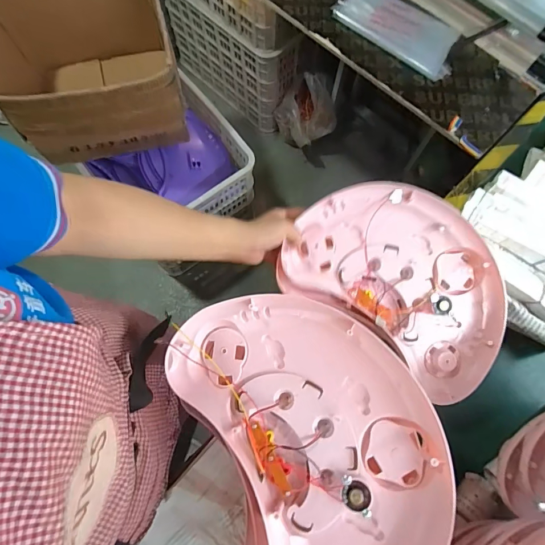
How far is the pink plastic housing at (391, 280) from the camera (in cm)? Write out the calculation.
Endpoints: (298, 217), (494, 363)
True span ~ 35.9 cm
Span in pixels = sqrt((494 - 298)**2 + (363 - 217)**2) = 244 px
Focal length ~ 370 px
Depth = focal length * true span / span in pixels = 370 * 35.9 / 244 = 54.4 cm
